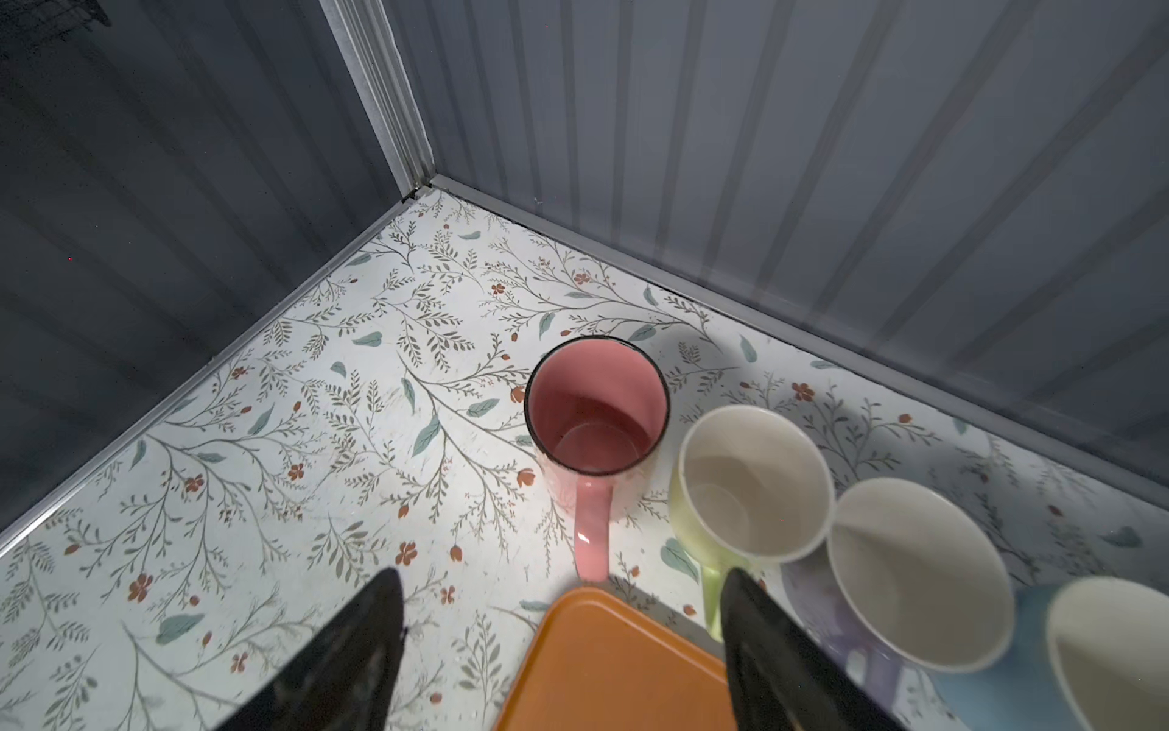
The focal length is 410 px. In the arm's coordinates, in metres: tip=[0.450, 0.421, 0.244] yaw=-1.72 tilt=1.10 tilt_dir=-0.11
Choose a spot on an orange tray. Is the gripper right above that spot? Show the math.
Orange tray: at (610, 671)
Going straight down, the gripper lands at: (581, 647)
Offset right in the picture ≈ 0.019 m
Offset up in the picture ≈ -0.013 m
Picture right, in the arm's axes = (cos(yaw), sin(yaw)) = (cos(-1.72), sin(-1.72)) = (-0.149, -0.989)
Picture up, in the arm's axes = (-sin(yaw), cos(yaw)) = (0.989, -0.149)
Move = offset right × picture right + offset up × picture up = 0.019 × (-0.149, -0.989) + (-0.013) × (0.989, -0.149) = (-0.016, -0.017) m
New position = tip + move = (0.450, 0.421) + (-0.016, -0.017) = (0.434, 0.404) m
Length of the move = √((-0.016)² + (-0.017)²) = 0.023 m
Lined up (within 0.02 m)? 0.023 ≥ 0.02, so no
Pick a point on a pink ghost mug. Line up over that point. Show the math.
Pink ghost mug: at (614, 391)
Going straight down, the gripper lands at: (581, 647)
Offset right in the picture ≈ 0.031 m
Offset up in the picture ≈ 0.143 m
Picture right, in the arm's axes = (cos(yaw), sin(yaw)) = (cos(-1.72), sin(-1.72)) = (-0.149, -0.989)
Picture up, in the arm's axes = (-sin(yaw), cos(yaw)) = (0.989, -0.149)
Move = offset right × picture right + offset up × picture up = 0.031 × (-0.149, -0.989) + 0.143 × (0.989, -0.149) = (0.137, -0.052) m
New position = tip + move = (0.450, 0.421) + (0.137, -0.052) = (0.587, 0.369) m
Length of the move = √(0.137² + (-0.052)²) = 0.147 m
Lined up before the move (within 0.02 m)? 0.147 ≥ 0.02, so no
